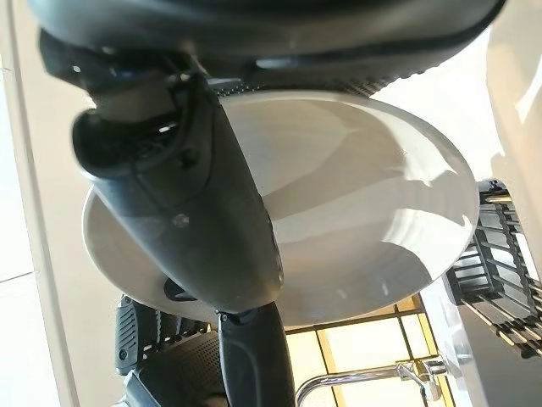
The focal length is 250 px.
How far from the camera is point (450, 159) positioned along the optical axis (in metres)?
0.093

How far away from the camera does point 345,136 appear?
10.0 cm

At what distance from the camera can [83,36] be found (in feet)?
0.158

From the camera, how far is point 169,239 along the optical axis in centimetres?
6.3

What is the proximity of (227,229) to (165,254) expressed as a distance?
18mm

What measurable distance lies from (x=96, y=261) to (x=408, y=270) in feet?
0.554

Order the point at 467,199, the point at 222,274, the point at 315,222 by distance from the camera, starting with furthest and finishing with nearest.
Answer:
1. the point at 315,222
2. the point at 467,199
3. the point at 222,274

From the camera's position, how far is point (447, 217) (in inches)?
4.69

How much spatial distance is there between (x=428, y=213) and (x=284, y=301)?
0.106 meters

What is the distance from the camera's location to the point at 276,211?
142mm

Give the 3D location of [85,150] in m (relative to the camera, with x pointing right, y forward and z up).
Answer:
(-0.041, 0.057, 0.014)

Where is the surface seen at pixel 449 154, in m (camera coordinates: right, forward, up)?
(0.063, 0.090, 0.020)

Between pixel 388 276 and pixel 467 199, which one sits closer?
pixel 467 199

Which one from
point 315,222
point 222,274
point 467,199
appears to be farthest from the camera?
point 315,222

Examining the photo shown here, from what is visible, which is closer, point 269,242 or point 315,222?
point 269,242

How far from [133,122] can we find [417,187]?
115 millimetres

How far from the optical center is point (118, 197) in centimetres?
6.0

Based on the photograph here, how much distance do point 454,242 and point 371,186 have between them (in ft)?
0.168

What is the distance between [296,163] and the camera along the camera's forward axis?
0.384 ft

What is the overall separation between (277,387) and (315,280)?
0.261ft

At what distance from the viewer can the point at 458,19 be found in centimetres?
4.8

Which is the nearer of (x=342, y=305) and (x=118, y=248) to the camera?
(x=118, y=248)

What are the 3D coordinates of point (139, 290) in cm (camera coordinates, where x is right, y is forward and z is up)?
(-6.8, 13.2, -4.0)
